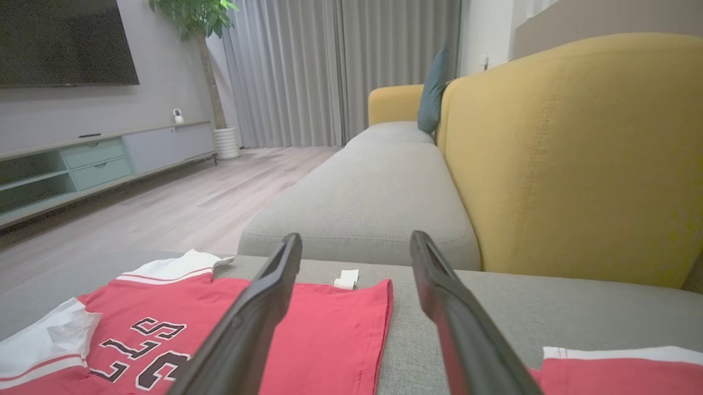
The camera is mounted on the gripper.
Question: I need to know which of point (205, 147) and point (479, 15) is farther from the camera. Return JSON.
Answer: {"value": "point (205, 147)"}

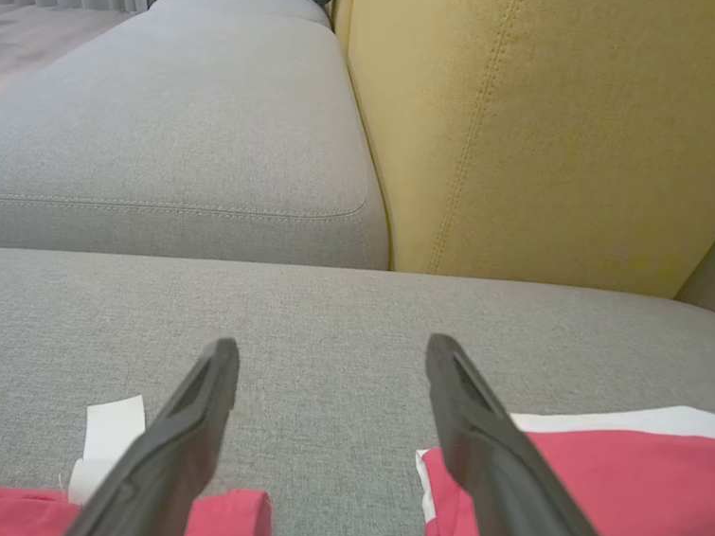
Question: I need to know which of point (699, 477) and point (415, 193) is farther from the camera. Return JSON.
Answer: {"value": "point (415, 193)"}

